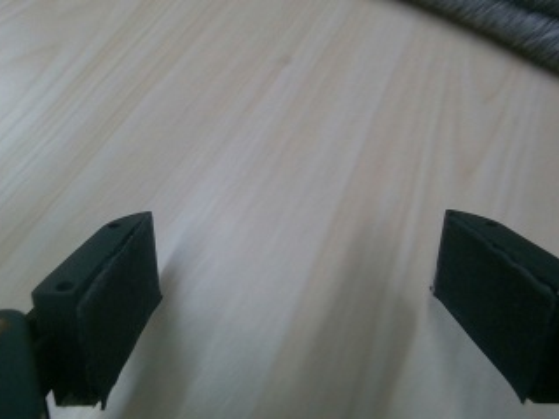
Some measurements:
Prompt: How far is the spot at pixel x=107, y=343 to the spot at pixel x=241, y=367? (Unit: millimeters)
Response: 43

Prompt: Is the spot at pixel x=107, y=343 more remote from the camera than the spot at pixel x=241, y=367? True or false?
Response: false

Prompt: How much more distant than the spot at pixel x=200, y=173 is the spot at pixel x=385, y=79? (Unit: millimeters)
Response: 31

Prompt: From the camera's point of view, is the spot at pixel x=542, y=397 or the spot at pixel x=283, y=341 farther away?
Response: spot at pixel x=283, y=341

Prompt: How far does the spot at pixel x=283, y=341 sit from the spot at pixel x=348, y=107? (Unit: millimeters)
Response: 92

